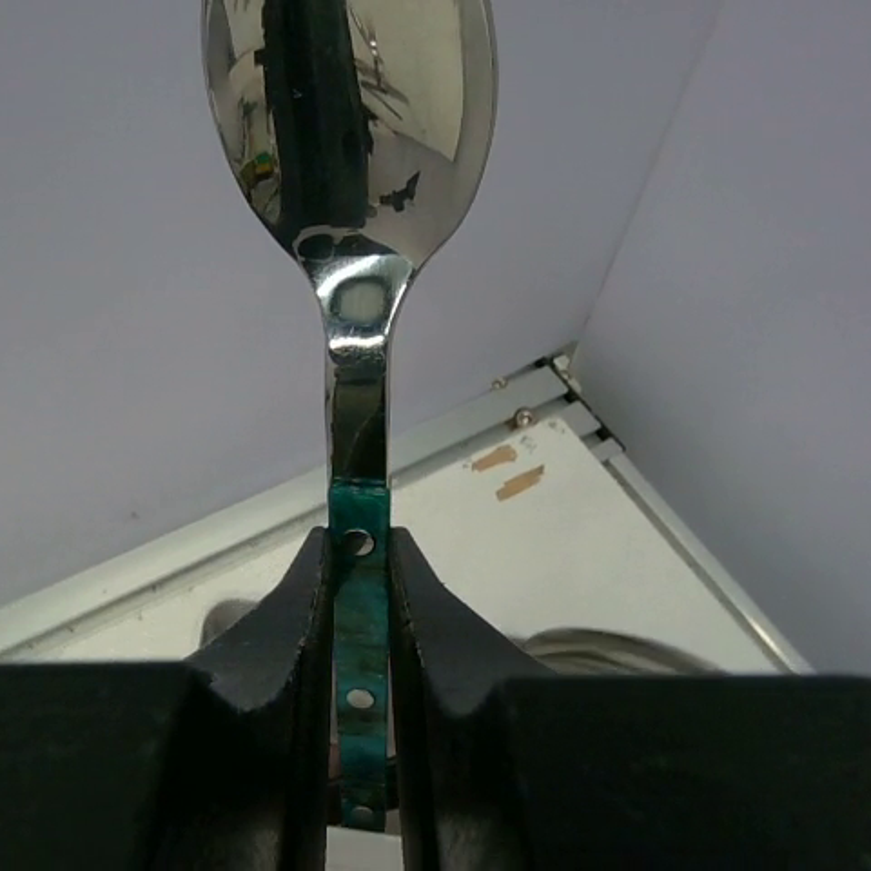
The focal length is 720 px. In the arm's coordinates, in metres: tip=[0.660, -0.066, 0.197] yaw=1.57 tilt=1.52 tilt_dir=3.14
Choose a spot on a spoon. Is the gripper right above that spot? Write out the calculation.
Spoon: at (352, 107)
Spot straight below the gripper: (363, 532)
Error right in the picture ≈ -0.004 m
Error up in the picture ≈ 0.028 m
Picture right, in the arm's axes = (cos(yaw), sin(yaw)) = (cos(1.57), sin(1.57)) = (0.001, 1.000)
Picture up, in the arm's axes = (-sin(yaw), cos(yaw)) = (-1.000, 0.001)
Move = error right * picture right + error up * picture up = -0.004 * (0.001, 1.000) + 0.028 * (-1.000, 0.001) = (-0.028, -0.004) m
Target = tip + move = (0.660, -0.066) + (-0.028, -0.004) = (0.632, -0.070) m
Length of the move = sqrt((-0.028)^2 + (-0.004)^2) = 0.028 m
Lined up (within 0.02 m)? 0.028 >= 0.02, so no
